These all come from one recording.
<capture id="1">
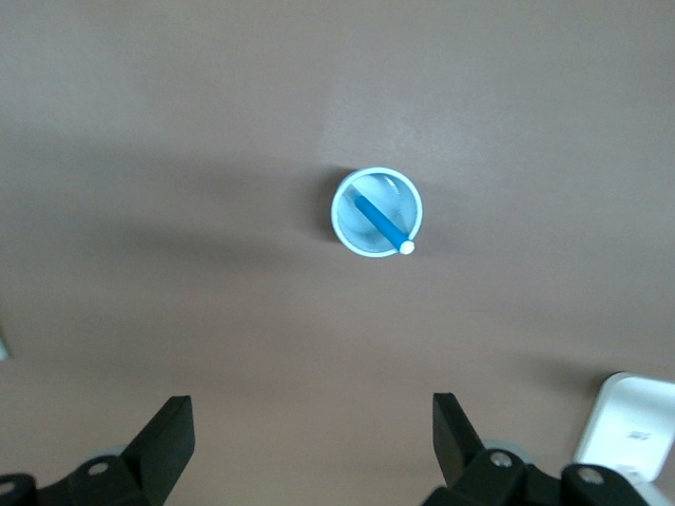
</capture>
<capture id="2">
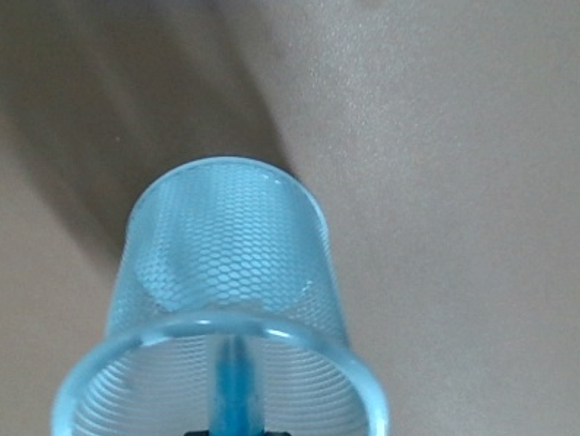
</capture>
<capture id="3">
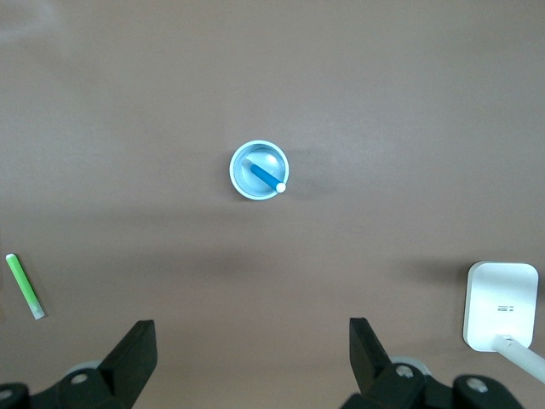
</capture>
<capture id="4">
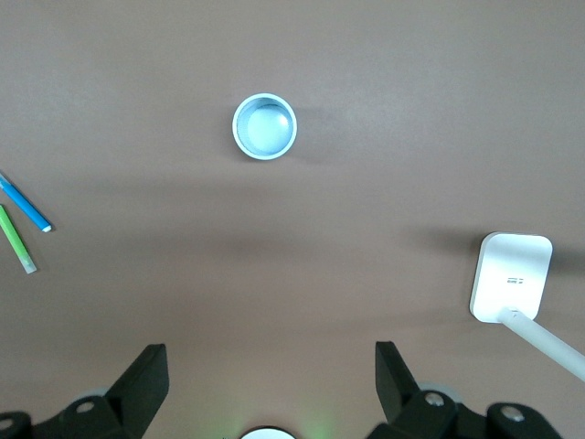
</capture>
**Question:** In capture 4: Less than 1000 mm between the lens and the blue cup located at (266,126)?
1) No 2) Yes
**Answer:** 2

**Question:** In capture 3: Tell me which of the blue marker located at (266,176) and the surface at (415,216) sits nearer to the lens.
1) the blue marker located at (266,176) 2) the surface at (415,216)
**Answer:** 1

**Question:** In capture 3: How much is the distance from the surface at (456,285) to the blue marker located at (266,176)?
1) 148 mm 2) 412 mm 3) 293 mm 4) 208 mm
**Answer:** 2

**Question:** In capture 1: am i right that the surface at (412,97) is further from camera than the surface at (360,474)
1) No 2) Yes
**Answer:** 1

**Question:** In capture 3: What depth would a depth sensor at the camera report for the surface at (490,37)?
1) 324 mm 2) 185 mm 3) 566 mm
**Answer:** 3

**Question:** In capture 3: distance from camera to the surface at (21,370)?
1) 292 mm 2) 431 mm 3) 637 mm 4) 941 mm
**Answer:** 3

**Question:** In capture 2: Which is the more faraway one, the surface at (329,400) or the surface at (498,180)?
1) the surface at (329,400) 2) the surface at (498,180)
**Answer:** 2

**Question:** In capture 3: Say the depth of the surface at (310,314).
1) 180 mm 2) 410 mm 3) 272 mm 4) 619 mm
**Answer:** 4

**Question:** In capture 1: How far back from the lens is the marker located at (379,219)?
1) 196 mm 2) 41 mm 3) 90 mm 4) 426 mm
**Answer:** 4

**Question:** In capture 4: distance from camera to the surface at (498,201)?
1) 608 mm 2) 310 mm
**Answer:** 1

